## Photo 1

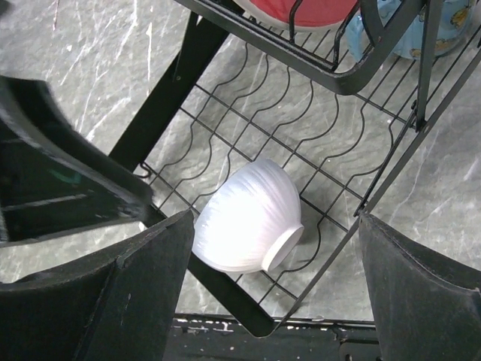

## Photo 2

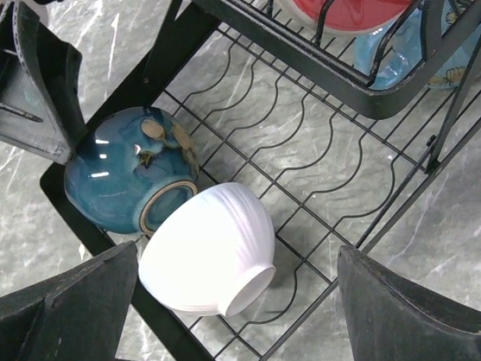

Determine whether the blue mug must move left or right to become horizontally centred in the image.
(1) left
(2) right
(2)
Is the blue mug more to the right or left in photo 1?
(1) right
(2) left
(1)
